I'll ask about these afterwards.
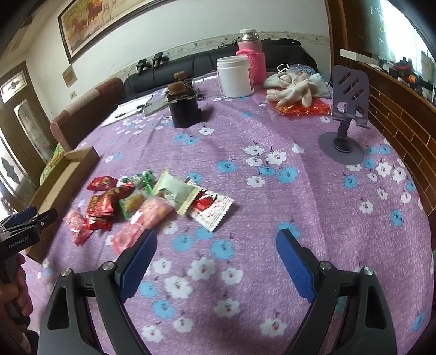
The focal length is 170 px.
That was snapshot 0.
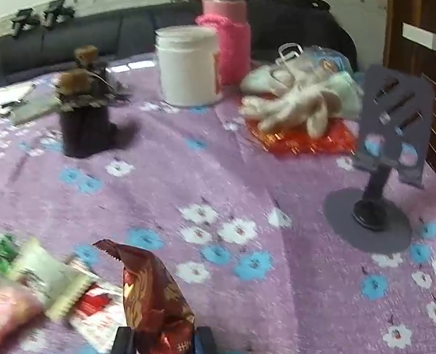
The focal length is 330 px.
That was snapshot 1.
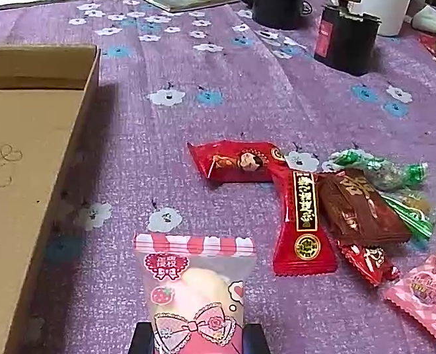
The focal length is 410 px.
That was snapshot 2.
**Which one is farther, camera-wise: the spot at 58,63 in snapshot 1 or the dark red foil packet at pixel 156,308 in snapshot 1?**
the spot at 58,63 in snapshot 1

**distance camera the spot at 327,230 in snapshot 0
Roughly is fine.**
13 cm

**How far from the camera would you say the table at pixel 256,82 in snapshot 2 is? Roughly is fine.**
33 cm

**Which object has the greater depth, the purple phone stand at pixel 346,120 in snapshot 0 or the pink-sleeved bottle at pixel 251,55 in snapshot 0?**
the pink-sleeved bottle

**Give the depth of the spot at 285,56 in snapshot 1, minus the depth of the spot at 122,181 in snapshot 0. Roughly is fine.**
111 cm

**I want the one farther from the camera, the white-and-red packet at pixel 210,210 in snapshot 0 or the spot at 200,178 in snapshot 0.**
the spot at 200,178 in snapshot 0

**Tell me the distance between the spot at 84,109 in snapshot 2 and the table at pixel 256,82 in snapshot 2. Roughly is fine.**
15 cm

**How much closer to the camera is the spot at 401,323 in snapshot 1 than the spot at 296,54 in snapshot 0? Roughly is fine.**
80 cm

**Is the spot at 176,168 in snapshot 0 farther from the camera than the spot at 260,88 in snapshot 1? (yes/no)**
no

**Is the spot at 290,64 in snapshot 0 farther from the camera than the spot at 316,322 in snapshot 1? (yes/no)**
yes

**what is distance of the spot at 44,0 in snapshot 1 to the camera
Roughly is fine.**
143 cm

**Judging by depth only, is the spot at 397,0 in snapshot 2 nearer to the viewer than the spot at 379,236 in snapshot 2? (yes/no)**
no

